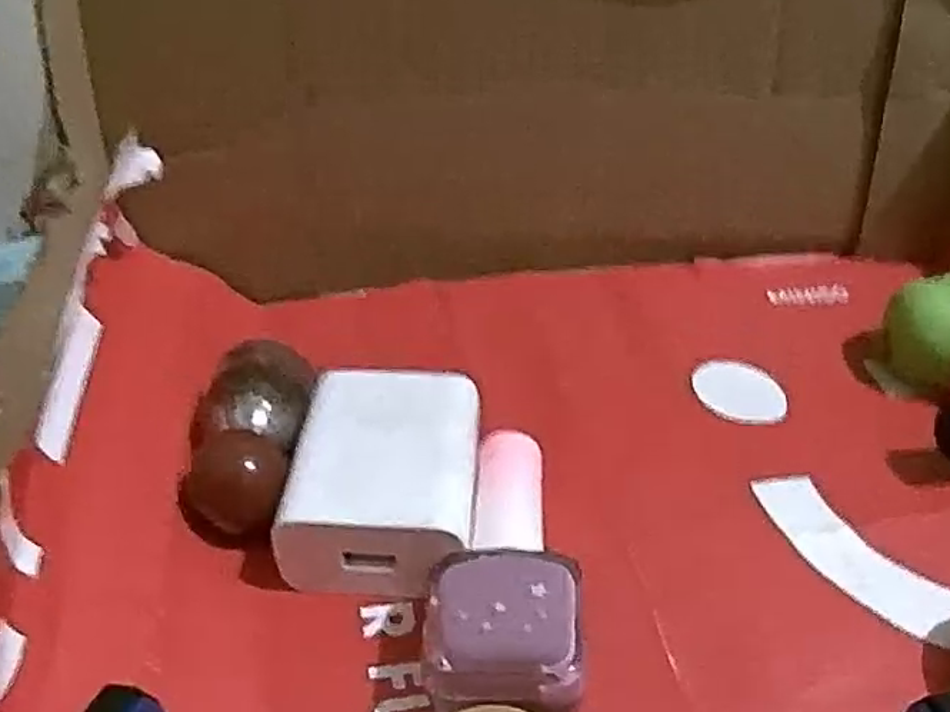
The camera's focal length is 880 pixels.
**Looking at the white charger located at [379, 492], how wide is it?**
Approximately 44mm

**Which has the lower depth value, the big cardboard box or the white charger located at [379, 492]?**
The white charger

